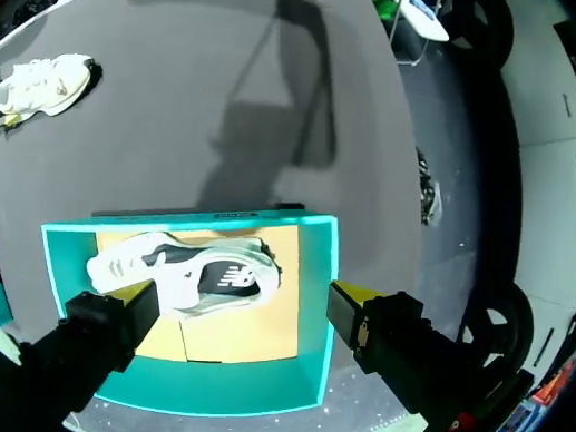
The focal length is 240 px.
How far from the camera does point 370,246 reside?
0.43 m

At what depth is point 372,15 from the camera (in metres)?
0.41

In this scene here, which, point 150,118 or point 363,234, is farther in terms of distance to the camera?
point 363,234

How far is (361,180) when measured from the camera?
41.6 centimetres

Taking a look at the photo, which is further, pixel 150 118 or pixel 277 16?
pixel 277 16

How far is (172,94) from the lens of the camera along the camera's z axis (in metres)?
0.33

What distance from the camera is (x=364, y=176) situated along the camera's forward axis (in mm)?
417

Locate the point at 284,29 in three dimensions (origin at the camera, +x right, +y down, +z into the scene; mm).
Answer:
(8, -366, 361)

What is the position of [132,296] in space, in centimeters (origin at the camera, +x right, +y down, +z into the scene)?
(-6.1, 3.4, 7.6)

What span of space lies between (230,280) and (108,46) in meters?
0.52

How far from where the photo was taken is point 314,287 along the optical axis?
0.33 m

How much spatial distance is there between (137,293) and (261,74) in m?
0.40

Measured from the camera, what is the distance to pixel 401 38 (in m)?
1.26

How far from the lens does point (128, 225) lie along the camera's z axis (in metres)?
0.21

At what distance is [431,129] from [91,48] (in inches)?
71.24

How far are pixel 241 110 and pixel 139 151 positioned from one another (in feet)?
0.61

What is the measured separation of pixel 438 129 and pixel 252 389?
1798mm

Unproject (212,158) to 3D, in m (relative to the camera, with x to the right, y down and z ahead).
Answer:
(-0.119, -0.091, 0.353)

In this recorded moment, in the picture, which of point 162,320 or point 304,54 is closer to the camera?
point 162,320

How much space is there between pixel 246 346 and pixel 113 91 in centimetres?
53.5

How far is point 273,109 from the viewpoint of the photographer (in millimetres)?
369
